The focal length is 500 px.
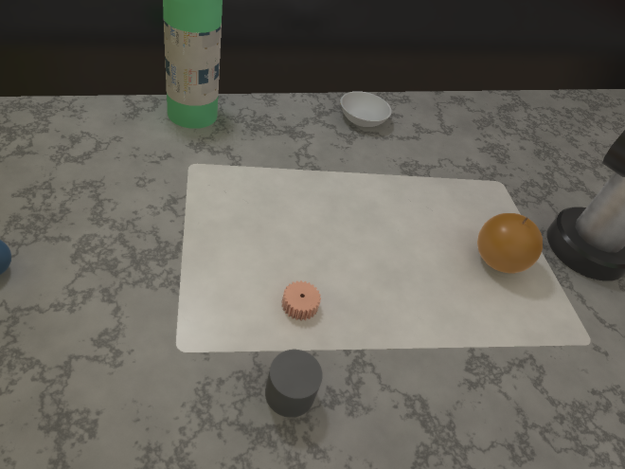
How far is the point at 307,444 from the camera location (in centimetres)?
45.8

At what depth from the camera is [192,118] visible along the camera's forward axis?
2.415 feet

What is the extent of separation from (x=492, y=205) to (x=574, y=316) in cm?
20.2

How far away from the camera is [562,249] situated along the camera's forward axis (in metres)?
0.683

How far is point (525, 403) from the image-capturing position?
0.529m

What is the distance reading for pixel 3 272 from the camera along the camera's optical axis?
0.512 meters

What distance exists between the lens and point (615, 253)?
0.669 m

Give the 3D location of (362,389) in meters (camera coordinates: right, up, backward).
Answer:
(0.050, -0.158, -0.506)

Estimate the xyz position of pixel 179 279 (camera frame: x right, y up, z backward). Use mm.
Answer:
(-150, -50, -558)

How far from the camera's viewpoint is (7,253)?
19.96 inches

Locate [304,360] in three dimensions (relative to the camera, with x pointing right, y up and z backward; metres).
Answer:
(-0.008, -0.119, -0.470)

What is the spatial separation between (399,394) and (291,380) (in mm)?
126

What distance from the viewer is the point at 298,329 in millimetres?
541

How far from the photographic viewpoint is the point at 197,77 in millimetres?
688

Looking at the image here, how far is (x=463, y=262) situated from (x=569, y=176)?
0.330 m

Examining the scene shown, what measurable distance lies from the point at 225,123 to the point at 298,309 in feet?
1.201
